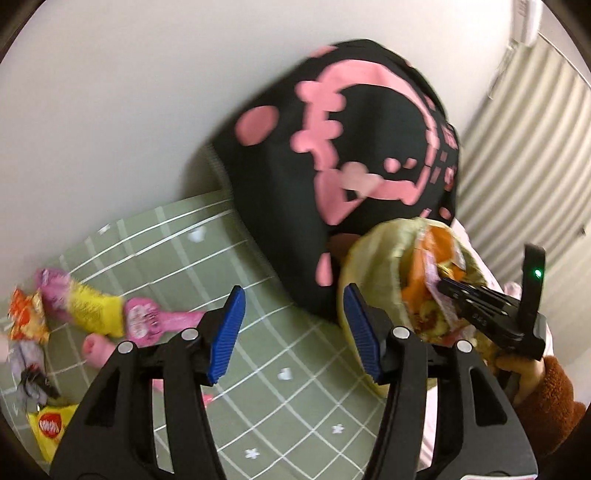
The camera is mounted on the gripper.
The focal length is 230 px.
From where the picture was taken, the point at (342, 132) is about 24.8 cm away.
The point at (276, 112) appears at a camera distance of 18.5 cm.
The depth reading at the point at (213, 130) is 21.6 cm.
